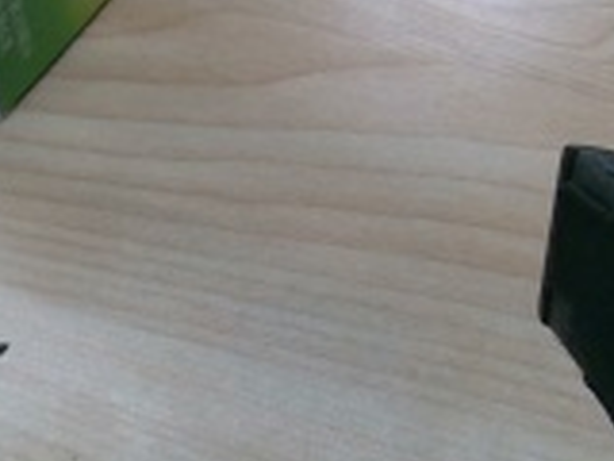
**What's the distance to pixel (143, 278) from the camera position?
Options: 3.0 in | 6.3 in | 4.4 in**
6.3 in

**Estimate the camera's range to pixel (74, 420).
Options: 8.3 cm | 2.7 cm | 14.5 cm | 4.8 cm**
14.5 cm

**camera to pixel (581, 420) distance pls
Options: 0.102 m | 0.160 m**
0.160 m

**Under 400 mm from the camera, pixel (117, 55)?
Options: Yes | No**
Yes

